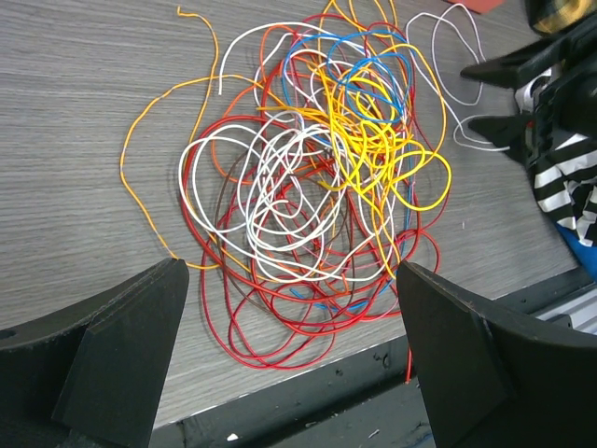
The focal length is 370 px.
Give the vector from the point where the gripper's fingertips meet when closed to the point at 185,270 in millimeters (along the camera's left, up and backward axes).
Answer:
(43, 0, -1)

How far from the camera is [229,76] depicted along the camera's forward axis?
0.947 ft

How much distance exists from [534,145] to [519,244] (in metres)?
0.167

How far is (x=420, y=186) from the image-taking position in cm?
39.5

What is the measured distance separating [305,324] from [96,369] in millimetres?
214

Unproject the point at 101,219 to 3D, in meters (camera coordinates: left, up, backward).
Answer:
(0.126, 0.004, -0.232)

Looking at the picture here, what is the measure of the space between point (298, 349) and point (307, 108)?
197 mm

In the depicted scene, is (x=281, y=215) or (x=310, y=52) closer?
(x=281, y=215)

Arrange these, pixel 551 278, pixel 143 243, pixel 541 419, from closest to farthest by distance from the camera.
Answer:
pixel 541 419 < pixel 143 243 < pixel 551 278

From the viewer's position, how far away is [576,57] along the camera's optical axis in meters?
0.330

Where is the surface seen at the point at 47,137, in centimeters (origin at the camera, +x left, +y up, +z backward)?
(15.4, 5.4, -22.1)

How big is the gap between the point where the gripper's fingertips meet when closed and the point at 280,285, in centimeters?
14.6

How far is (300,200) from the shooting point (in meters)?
0.301

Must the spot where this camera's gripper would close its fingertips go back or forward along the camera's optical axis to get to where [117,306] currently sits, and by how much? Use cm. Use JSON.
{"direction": "back", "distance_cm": 5.6}

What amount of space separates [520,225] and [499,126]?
6.14 inches

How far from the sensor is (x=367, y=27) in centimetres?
37.9

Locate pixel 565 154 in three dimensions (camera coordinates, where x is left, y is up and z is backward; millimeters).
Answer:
(-360, 97, -489)

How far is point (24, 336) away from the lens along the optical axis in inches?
2.83

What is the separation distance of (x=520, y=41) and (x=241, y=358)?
611 millimetres

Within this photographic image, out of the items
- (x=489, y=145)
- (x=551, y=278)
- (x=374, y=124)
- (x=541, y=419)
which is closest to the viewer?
(x=541, y=419)

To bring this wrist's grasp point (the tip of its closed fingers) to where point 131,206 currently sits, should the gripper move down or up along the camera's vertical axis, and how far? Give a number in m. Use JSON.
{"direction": "up", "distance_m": 0.031}

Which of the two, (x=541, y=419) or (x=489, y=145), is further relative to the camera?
(x=489, y=145)

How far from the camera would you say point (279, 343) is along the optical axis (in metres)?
0.286

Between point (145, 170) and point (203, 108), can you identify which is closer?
point (145, 170)

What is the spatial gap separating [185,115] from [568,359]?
26.6 centimetres

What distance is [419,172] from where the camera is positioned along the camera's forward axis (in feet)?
1.302

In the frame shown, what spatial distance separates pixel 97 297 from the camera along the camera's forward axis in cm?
10.0
